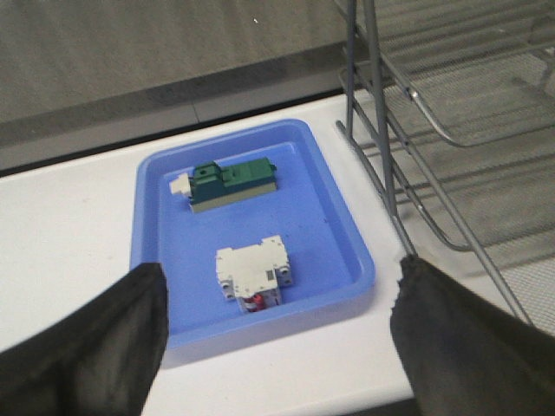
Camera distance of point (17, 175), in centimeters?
72.6 cm.
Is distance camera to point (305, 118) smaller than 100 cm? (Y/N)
Y
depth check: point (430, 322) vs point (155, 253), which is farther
point (155, 253)
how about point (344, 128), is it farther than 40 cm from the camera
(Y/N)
Y
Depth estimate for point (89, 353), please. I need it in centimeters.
Close to 7.5 cm.
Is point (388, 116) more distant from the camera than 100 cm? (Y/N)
N
